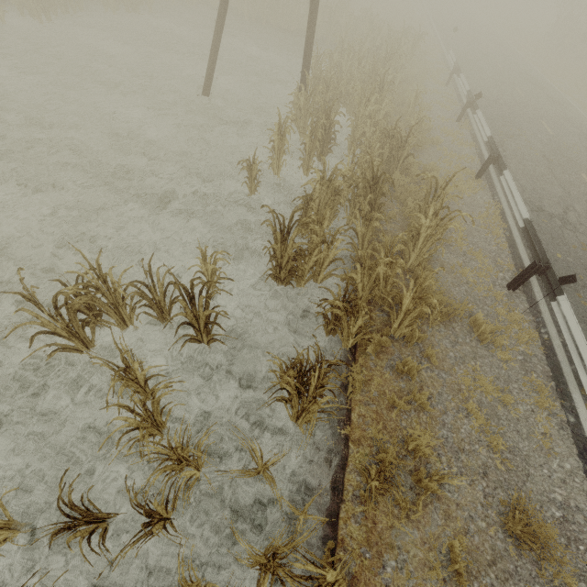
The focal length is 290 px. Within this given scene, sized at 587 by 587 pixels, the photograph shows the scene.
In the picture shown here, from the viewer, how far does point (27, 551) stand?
3.49 metres

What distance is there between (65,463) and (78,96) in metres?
11.9

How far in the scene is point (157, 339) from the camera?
5.27 meters

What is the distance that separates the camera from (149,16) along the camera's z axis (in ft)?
55.0

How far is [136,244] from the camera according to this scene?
6.55 metres

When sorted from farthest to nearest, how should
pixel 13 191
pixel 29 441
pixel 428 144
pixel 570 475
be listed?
pixel 428 144, pixel 13 191, pixel 570 475, pixel 29 441

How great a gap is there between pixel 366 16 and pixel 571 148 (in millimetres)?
15122

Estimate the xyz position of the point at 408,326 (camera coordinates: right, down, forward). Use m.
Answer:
(2.27, 0.64, 5.80)

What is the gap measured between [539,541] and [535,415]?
2016 millimetres

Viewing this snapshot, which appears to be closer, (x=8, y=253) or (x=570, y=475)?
(x=570, y=475)

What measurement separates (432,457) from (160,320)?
4850 millimetres

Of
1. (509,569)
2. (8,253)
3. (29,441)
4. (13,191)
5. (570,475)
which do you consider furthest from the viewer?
(13,191)

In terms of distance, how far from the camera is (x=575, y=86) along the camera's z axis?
68.1ft

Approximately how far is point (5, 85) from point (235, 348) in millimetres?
12612

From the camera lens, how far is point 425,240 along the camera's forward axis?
19.4 feet

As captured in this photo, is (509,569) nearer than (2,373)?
Yes

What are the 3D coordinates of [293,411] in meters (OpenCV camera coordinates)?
(0.01, 1.69, 4.22)

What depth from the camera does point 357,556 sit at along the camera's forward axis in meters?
3.64

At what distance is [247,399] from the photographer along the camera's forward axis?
191 inches

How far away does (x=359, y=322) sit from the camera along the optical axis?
15.9 feet

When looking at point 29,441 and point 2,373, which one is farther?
point 2,373

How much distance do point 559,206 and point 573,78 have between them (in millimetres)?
22449
